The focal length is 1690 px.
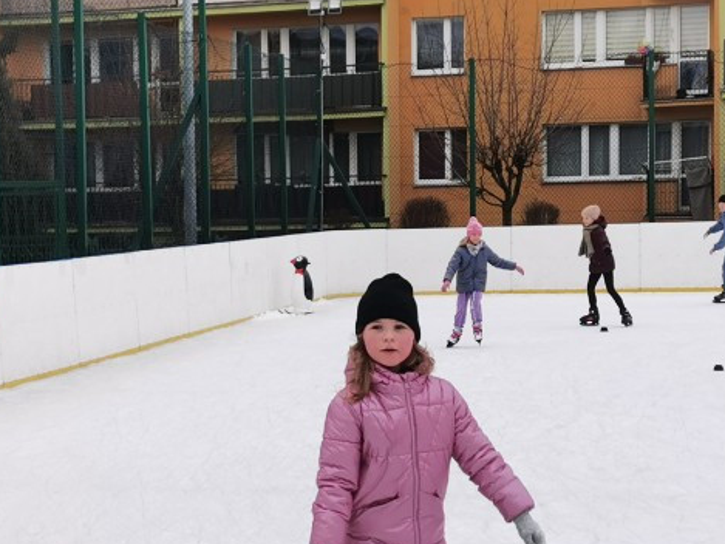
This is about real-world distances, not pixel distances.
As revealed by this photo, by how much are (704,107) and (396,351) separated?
33.3 m

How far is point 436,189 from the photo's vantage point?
36.7 metres

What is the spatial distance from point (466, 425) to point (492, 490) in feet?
0.57

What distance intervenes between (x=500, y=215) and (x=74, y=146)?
19.6 m

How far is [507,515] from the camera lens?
4220 millimetres

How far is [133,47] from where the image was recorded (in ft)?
66.0

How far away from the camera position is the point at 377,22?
39.0m

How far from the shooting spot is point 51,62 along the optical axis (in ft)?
57.1

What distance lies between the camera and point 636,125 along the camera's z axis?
1442 inches

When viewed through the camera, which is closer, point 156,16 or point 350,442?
point 350,442

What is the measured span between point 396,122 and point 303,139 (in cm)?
849

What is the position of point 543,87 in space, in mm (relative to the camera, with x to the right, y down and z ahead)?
(3668, -3759, 35267)

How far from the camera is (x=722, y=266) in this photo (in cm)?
2504

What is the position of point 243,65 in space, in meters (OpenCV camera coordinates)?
(-1.82, -3.14, 25.87)

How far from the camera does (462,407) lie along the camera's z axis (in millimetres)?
4209

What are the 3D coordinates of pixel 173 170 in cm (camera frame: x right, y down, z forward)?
(-239, -129, 2143)

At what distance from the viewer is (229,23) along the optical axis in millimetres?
39397

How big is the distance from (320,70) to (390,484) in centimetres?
2684

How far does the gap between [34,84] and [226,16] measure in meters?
22.1
